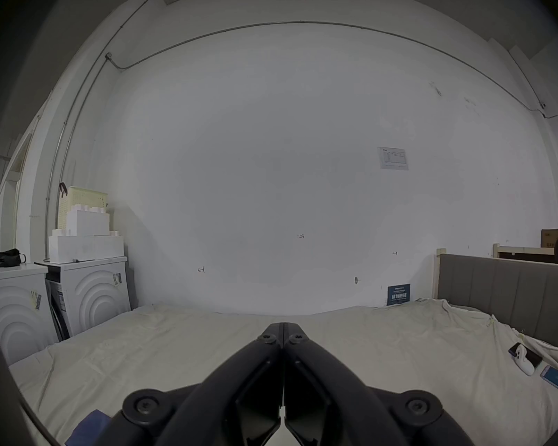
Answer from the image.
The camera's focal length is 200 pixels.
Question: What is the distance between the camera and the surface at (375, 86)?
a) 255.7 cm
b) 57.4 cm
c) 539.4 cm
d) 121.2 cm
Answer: d

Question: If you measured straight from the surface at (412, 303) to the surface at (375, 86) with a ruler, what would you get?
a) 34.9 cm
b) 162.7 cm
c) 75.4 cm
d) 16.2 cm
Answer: b

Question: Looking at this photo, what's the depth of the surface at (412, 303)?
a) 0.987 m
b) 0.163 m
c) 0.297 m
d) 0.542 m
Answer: a

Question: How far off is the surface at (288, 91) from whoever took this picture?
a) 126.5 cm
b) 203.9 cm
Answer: a

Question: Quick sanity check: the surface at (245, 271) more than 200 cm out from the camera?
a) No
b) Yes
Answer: a

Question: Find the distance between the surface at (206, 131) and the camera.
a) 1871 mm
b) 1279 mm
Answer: b

